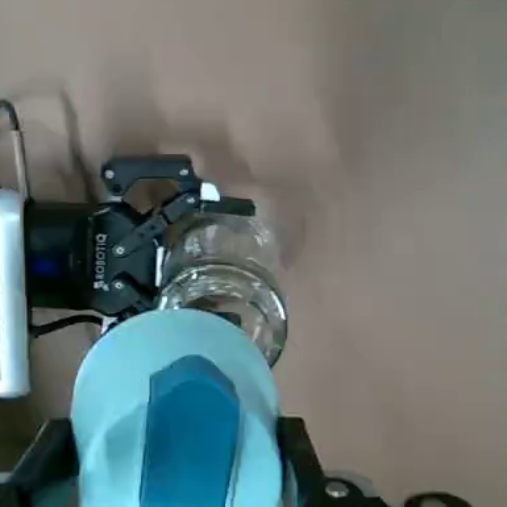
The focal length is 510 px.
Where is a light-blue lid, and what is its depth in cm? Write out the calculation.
Position in the image: (174, 452)
Edges: (144, 453), (234, 461)
Span in pixels = sqrt((234 - 144)^2 + (461 - 453)^2) = 90 px
Real span ≈ 2.1 cm
Depth = focal length * real span / span in pixels = 510 * 2.1 / 90 = 11.9 cm
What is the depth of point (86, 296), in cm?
34.6
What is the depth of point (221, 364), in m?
0.133
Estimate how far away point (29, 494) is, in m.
0.110
